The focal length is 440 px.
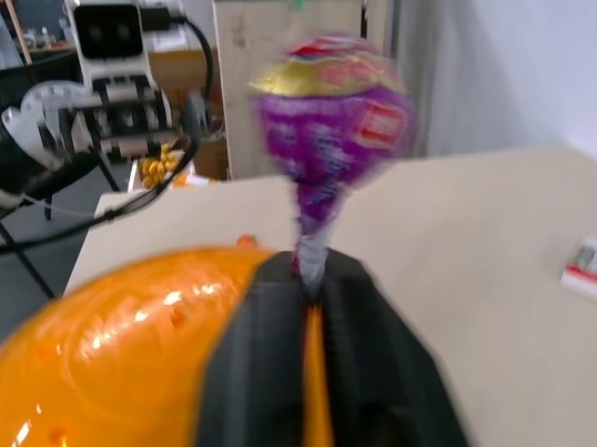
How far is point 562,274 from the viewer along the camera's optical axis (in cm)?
46.6

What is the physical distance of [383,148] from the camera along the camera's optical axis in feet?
0.27

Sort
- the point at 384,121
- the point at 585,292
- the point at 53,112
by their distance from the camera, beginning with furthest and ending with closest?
1. the point at 585,292
2. the point at 53,112
3. the point at 384,121

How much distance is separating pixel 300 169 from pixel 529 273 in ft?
1.57

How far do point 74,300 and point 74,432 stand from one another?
0.05m

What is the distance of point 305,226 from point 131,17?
0.25 meters

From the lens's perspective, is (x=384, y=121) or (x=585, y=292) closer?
(x=384, y=121)

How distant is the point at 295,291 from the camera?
0.262ft

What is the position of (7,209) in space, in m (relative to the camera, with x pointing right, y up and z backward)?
(-0.231, 0.012, -0.337)

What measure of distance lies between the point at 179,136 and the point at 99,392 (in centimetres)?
21.4

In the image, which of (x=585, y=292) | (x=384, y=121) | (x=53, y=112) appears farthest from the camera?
(x=585, y=292)

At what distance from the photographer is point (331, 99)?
7.9 cm

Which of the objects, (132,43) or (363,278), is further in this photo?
(132,43)

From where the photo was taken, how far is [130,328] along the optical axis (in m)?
0.14

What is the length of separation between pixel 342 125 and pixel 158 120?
0.783 feet

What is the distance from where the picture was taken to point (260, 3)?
3.113 ft

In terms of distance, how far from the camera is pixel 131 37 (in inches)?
10.79

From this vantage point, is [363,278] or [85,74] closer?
[363,278]

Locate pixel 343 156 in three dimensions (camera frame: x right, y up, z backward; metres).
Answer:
(0.008, 0.012, -0.080)

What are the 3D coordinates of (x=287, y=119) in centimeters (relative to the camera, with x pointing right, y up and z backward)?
(-0.2, 1.9, -8.0)

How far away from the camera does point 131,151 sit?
291 mm

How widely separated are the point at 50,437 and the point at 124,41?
0.788 feet

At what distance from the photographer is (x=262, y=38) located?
987 mm
